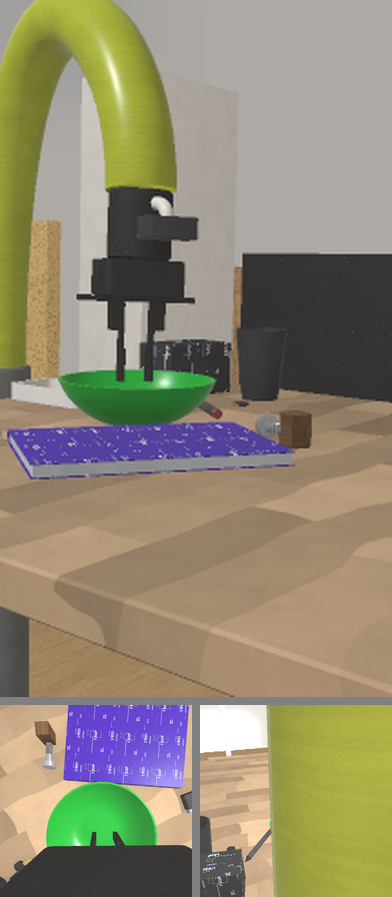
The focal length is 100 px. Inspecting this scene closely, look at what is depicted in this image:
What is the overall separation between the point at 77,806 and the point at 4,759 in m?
0.173

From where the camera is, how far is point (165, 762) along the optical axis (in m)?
0.178

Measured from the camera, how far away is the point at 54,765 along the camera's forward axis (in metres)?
0.174

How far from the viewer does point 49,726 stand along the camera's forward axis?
16.3cm

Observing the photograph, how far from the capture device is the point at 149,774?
178 millimetres

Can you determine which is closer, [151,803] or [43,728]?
[43,728]

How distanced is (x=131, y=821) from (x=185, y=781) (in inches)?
5.39

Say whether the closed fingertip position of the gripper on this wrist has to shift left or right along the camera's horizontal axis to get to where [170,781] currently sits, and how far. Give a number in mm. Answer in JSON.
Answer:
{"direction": "right", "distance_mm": 126}

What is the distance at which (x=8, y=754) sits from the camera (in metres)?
0.188

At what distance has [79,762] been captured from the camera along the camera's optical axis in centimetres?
17.7

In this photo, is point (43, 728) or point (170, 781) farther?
point (170, 781)

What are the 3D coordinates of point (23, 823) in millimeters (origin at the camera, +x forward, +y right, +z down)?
(189, -143, 45)

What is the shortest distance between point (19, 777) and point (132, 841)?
247 mm

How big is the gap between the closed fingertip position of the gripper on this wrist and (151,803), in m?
0.117

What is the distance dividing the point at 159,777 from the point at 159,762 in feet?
0.092

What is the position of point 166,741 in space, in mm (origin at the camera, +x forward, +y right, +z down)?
(178, 131, -111)

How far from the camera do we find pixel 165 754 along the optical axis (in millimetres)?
178

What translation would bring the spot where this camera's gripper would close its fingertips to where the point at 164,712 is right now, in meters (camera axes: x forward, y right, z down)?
(0.030, 0.113, -0.217)

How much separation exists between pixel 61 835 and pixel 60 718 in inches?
8.75

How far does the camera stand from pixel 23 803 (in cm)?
18.9

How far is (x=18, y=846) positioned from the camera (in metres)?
0.189

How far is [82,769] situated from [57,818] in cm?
9.6

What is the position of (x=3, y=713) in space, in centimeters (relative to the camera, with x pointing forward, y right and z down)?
(18.7, -17.9, -17.0)
